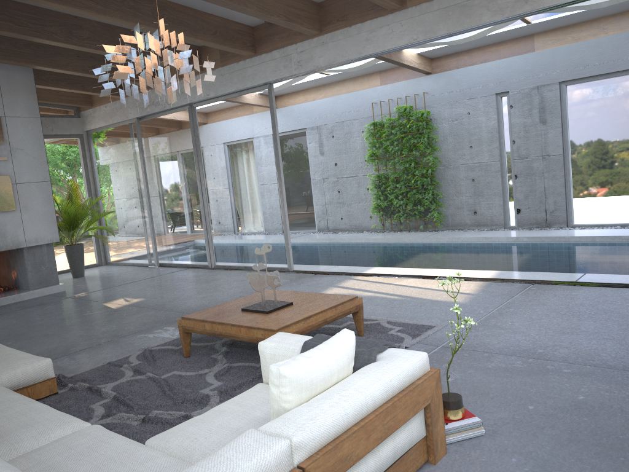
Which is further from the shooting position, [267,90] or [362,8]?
[267,90]

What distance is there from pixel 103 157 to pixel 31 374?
7720 millimetres

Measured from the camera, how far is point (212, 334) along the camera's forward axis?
4170 millimetres

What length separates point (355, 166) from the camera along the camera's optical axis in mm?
12057

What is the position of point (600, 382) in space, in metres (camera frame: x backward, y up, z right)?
(-3.18, -0.86, 1.67)

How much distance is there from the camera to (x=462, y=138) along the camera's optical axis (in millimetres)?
10400

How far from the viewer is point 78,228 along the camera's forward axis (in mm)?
9883

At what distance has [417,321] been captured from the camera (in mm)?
4776

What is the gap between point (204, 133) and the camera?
29.0ft

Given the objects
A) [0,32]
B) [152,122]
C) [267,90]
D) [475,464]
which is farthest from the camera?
[152,122]

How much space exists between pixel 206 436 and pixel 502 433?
4.76ft

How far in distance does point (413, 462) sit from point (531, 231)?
7.89 meters

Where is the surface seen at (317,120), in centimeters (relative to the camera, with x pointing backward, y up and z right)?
(-1254, 267, 6)

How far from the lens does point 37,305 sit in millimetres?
7540

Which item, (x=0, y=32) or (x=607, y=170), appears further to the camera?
(x=607, y=170)

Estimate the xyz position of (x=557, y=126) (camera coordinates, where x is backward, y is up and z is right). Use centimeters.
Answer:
(-930, 186, 415)

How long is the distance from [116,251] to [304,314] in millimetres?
7941

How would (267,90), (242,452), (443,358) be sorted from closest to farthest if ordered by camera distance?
(242,452), (443,358), (267,90)

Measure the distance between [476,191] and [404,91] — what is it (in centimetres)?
251

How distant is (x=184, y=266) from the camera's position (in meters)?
9.71

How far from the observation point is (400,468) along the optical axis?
2.32 meters

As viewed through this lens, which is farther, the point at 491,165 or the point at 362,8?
the point at 491,165

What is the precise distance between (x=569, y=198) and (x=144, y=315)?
7.25 meters
